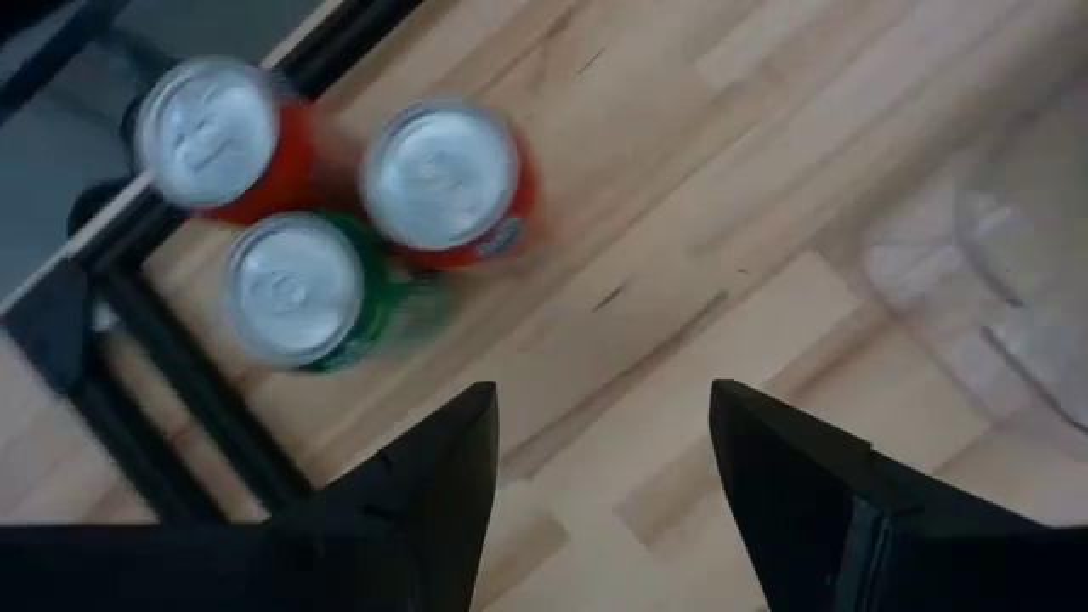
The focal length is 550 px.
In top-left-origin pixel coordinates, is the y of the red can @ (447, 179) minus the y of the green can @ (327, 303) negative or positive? Negative
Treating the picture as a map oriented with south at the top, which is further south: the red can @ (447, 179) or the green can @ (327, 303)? The red can
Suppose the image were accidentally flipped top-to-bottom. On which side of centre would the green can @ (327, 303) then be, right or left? Left
